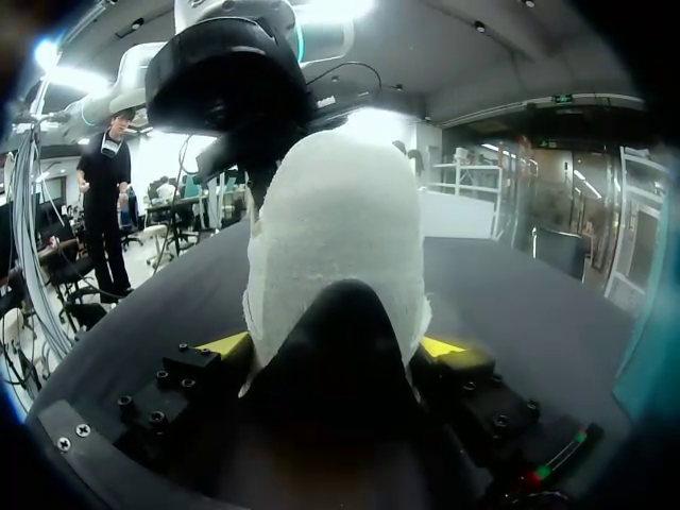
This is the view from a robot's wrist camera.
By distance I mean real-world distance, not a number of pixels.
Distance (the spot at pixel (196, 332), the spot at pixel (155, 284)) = 5 inches
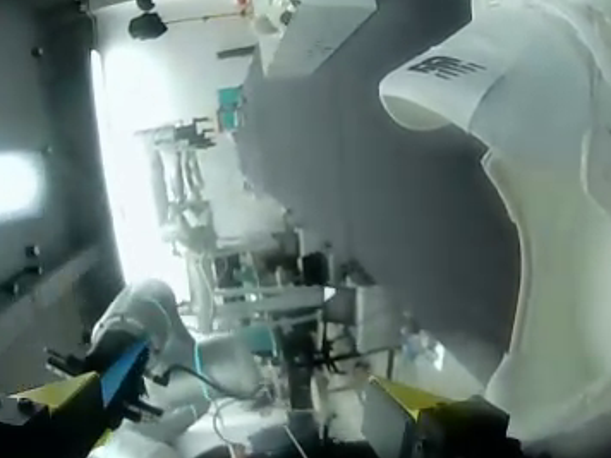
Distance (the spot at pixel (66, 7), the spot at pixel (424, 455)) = 219 inches
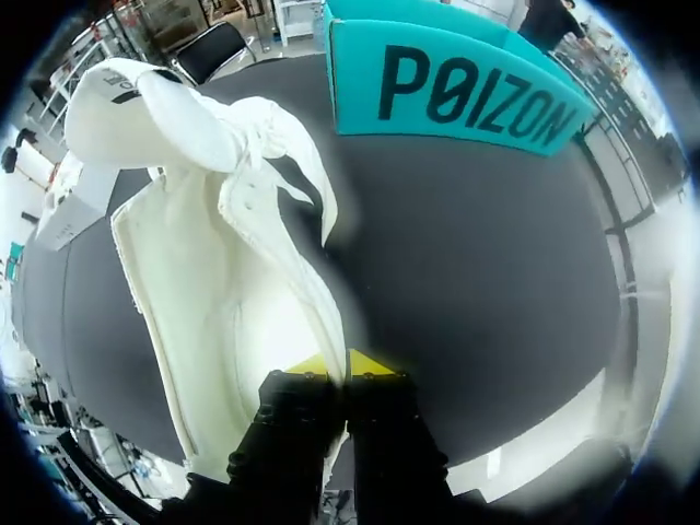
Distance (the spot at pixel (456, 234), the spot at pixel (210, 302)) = 10 inches
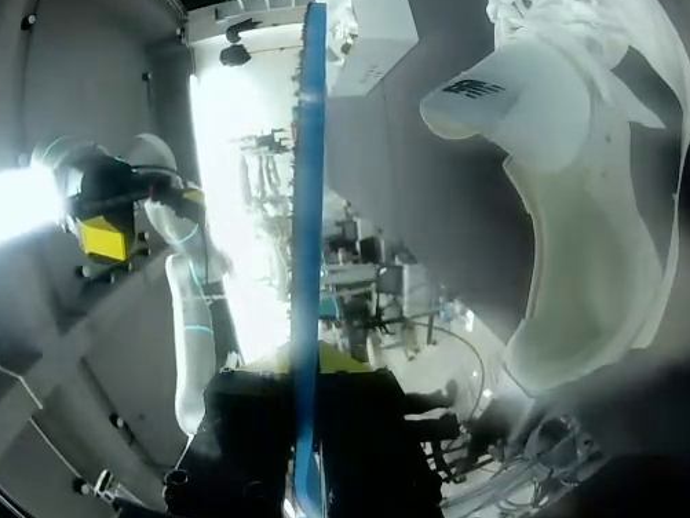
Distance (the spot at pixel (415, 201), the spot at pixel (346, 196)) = 32 inches
